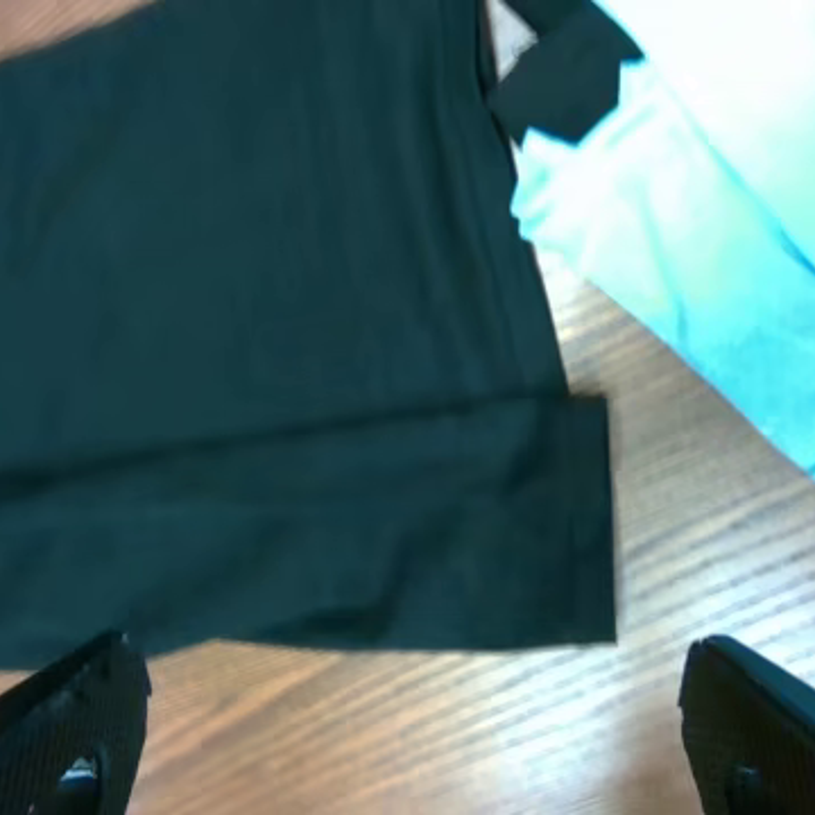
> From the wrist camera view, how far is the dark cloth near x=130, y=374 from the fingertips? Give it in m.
0.305
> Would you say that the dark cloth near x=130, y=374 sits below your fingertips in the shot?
no
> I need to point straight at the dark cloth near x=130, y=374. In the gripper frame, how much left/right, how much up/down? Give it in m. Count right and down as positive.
[-0.141, 0.066]
